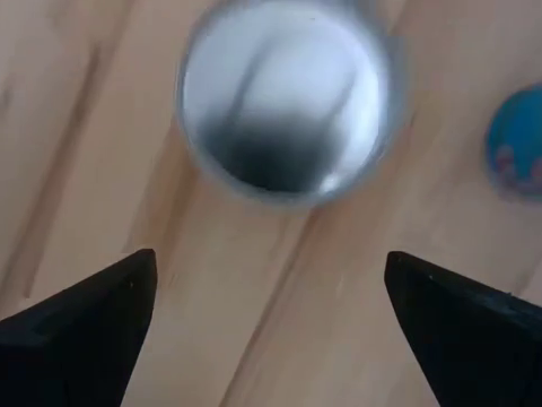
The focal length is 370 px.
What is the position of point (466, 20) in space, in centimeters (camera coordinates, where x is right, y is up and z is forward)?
(10.6, 9.9, 20.5)

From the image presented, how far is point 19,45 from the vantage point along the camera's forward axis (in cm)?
18.8

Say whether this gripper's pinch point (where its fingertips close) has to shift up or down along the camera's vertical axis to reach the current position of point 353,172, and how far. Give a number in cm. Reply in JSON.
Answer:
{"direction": "up", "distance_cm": 3.0}

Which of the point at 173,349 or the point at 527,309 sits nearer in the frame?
the point at 527,309

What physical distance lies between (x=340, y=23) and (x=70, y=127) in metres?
0.159

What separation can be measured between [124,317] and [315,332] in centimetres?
16.5

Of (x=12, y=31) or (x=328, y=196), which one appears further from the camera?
(x=12, y=31)

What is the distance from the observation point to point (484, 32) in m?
0.207

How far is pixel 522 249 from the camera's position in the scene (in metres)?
0.226

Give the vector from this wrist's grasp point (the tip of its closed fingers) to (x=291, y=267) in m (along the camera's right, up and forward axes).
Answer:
(0.010, -0.017, 0.107)

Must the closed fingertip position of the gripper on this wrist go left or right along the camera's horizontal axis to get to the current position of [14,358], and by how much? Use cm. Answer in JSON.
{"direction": "left", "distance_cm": 3.7}

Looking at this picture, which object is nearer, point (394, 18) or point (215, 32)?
point (215, 32)

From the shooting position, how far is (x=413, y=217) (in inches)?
8.60

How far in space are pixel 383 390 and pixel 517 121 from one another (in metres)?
0.174

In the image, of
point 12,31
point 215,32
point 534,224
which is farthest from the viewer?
point 534,224

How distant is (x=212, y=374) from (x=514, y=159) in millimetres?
209

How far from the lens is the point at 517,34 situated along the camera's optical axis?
0.208 meters

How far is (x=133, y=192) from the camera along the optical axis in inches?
8.03

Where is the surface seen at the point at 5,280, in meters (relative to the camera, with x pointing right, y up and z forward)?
(-0.159, -0.046, 0.205)

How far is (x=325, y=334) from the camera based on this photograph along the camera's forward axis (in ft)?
0.737

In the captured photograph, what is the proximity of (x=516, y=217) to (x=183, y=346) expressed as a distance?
213mm

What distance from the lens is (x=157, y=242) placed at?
20.9 centimetres

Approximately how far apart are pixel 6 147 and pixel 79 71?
60 millimetres

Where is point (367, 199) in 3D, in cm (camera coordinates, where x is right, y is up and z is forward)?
(5.5, 0.2, 21.5)

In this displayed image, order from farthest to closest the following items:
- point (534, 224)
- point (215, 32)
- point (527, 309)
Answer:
point (534, 224), point (215, 32), point (527, 309)

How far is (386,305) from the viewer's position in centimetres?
22.5

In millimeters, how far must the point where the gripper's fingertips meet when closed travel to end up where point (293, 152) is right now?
36
